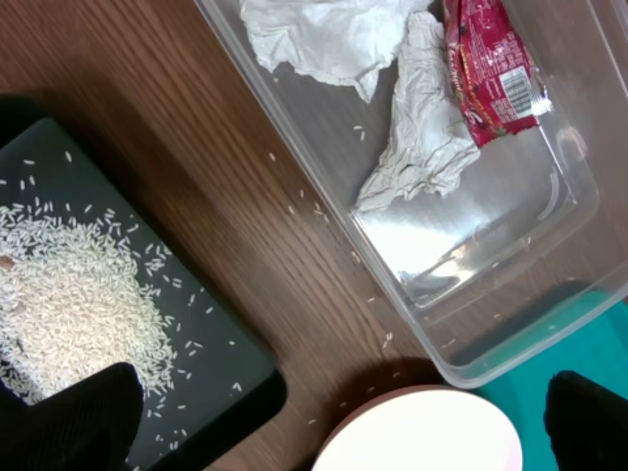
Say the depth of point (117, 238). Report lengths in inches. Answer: 12.4 inches
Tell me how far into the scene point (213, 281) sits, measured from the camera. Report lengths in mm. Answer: 329 millimetres
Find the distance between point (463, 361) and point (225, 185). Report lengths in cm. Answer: 24.4 centimetres
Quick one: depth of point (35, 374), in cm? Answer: 32.9 centimetres
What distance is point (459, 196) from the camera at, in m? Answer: 0.324 metres
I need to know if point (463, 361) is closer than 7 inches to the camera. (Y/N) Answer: N
